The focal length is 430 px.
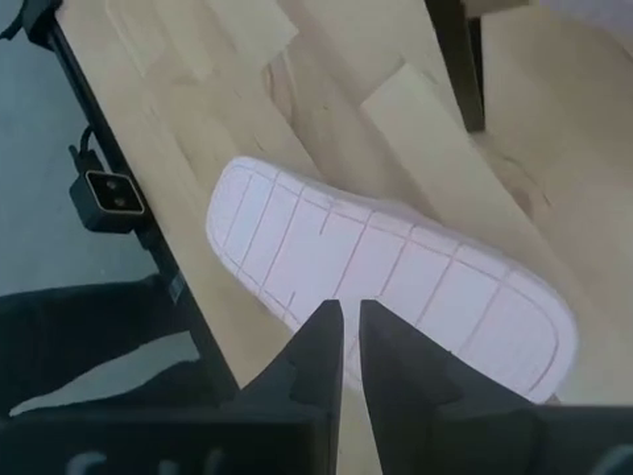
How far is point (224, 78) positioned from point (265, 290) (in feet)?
0.63

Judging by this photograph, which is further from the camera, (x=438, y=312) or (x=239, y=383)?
(x=239, y=383)

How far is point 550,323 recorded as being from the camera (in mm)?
189

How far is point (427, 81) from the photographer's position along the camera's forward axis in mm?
284

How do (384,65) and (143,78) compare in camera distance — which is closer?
(384,65)

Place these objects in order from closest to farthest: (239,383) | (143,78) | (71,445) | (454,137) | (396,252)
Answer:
(71,445), (396,252), (454,137), (239,383), (143,78)

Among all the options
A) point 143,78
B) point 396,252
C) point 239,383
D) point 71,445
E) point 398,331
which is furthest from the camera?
point 143,78

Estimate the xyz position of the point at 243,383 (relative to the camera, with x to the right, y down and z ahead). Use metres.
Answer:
(-0.058, 0.115, 0.335)

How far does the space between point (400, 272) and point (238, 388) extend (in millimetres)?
189

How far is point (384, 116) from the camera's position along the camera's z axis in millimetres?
296

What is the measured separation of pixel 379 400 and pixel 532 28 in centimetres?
26.1

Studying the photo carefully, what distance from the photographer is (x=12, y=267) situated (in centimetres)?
181.9

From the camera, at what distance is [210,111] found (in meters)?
0.36

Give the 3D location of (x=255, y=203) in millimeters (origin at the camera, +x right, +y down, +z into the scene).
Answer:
(-41, -22, 286)

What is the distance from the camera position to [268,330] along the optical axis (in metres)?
0.33

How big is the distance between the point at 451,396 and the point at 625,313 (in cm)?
23.0

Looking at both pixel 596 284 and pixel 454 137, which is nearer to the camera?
pixel 596 284

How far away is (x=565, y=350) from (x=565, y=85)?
0.512ft

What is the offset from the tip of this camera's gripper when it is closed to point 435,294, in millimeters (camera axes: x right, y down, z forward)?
(48, 8, 98)

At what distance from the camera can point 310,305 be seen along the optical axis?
9.80 inches

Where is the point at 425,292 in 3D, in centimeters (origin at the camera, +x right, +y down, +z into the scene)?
(5.3, 2.7, 21.0)

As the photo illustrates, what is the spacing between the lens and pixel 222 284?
0.35 metres

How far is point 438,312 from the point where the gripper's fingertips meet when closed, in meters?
0.11

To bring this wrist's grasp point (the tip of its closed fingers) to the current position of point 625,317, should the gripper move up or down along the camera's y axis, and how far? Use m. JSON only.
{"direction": "down", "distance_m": 0.024}

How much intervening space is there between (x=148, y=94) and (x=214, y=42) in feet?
0.27

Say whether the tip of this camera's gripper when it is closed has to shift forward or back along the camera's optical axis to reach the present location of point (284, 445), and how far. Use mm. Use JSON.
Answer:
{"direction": "back", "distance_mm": 74}

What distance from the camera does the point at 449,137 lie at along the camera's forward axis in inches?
10.89
